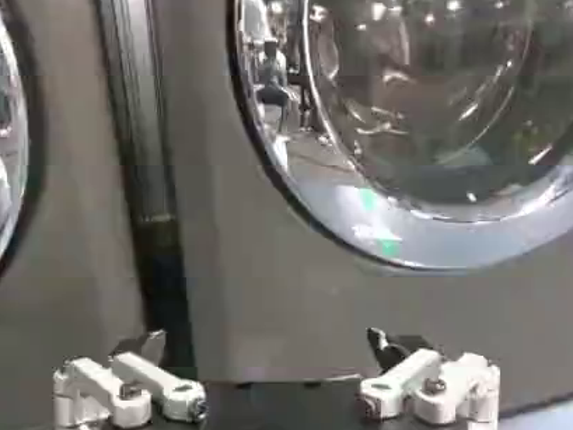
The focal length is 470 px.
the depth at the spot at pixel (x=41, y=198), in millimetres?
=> approximately 495 mm
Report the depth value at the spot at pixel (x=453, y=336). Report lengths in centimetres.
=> approximately 71.1 cm
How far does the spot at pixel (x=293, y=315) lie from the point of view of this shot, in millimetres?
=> approximately 607 mm
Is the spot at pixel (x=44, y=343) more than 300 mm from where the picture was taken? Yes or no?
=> yes
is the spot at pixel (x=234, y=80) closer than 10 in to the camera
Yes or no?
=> no
